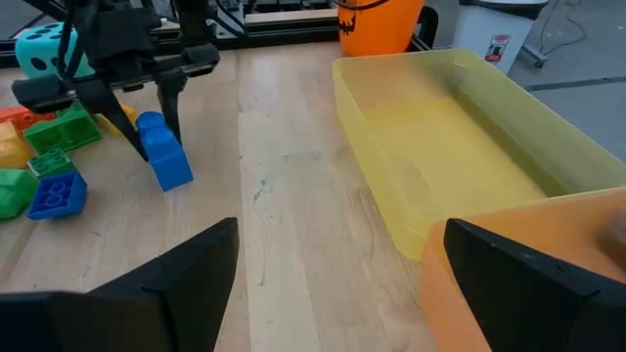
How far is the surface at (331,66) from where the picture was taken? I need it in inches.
19.9
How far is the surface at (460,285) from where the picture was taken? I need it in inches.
3.8
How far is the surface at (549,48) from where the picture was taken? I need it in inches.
97.9
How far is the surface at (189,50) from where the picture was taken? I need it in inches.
13.1
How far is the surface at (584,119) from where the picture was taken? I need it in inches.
70.4
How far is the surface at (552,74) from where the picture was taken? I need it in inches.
85.8
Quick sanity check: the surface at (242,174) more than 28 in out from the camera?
no
